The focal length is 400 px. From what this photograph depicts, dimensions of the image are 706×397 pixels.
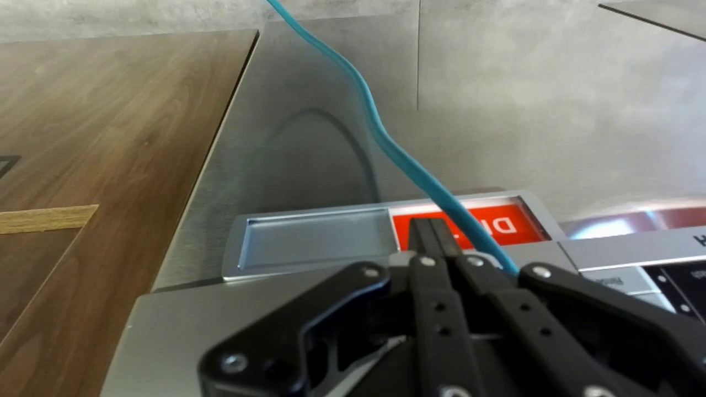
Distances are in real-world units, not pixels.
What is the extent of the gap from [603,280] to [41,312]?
272 mm

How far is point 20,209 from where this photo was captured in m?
0.281

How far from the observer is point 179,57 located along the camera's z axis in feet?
1.778

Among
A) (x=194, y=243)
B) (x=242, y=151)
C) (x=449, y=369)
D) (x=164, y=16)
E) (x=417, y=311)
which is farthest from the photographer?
(x=164, y=16)

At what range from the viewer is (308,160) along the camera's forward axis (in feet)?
0.978

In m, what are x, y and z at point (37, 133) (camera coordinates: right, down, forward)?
(-0.292, -0.061, 0.371)

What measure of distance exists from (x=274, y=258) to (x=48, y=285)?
0.133 m

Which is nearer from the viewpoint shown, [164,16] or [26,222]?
[26,222]

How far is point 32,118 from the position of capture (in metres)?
0.395

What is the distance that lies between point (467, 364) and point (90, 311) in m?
0.210

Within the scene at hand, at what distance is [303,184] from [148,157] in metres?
0.152

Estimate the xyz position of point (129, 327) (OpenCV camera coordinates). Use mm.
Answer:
(-95, 54, 170)

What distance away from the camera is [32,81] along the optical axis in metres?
0.478

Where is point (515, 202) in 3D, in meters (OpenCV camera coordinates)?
(0.093, 0.001, 0.235)

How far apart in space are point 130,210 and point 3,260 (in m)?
0.072

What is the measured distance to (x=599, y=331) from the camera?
0.346 feet

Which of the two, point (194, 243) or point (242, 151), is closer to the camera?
point (194, 243)

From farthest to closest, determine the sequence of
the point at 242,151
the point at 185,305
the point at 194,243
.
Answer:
1. the point at 242,151
2. the point at 194,243
3. the point at 185,305

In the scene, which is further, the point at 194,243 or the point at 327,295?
the point at 194,243

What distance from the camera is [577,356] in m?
0.078

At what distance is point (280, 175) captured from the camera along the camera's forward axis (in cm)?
28.3

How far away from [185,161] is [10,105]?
248 millimetres

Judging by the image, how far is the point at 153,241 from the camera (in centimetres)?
25.4
